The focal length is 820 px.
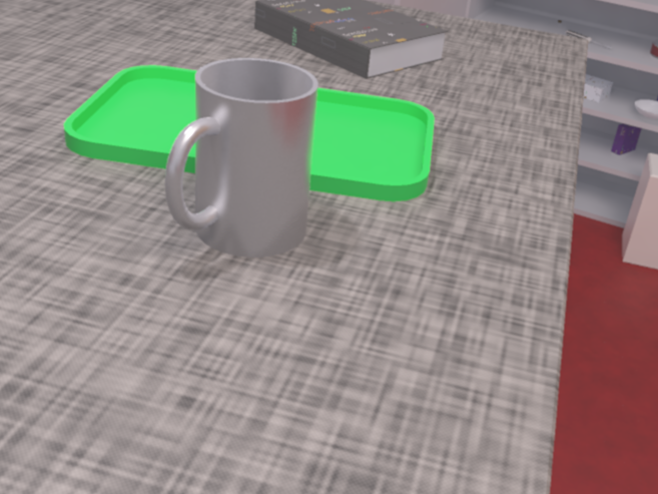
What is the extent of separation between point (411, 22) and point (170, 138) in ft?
1.155

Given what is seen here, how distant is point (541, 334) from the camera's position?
0.475 m

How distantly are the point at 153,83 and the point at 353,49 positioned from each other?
0.654 ft

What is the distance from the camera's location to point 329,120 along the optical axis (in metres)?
0.706

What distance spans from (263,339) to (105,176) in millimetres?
213

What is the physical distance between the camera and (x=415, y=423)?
1.326ft

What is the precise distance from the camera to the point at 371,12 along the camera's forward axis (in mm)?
899

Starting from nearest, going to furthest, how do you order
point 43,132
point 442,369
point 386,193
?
point 442,369 < point 386,193 < point 43,132

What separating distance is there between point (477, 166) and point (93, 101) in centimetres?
31.5

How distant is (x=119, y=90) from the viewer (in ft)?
2.365

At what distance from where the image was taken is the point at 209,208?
507mm

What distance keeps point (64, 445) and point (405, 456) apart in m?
0.155

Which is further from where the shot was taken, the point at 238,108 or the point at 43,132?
the point at 43,132

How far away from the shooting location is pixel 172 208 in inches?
18.76

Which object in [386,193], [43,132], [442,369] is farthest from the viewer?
[43,132]

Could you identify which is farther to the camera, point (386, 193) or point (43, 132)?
point (43, 132)

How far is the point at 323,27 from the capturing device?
836 millimetres

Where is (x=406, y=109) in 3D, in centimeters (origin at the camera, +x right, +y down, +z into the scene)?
(6.9, -12.3, 73.2)

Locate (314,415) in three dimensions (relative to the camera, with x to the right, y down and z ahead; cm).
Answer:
(-0.7, 8.3, 40.3)

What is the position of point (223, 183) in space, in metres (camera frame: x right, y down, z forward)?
(-0.063, -0.038, 0.495)

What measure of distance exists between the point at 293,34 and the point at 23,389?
0.560 m

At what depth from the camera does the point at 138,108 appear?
0.692 m

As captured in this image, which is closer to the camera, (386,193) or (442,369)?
(442,369)
